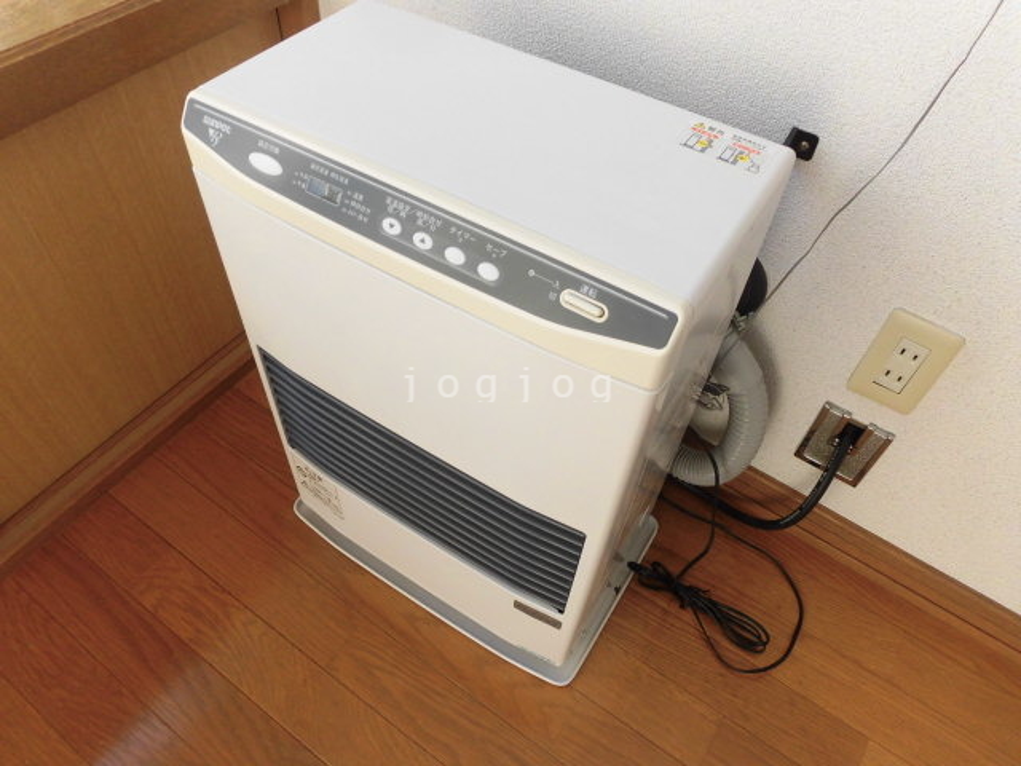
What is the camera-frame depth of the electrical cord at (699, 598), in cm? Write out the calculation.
Opposite edges: (669, 503), (801, 634)
Actual span parallel to the image plane ≈ 22.7 cm
Apparent span = √((801 − 669)² + (634 − 503)²) = 186 px
Focal length ≈ 710 px
Distance from the camera = focal length × actual span / apparent span = 710 × 22.7 / 186 = 86.7 cm
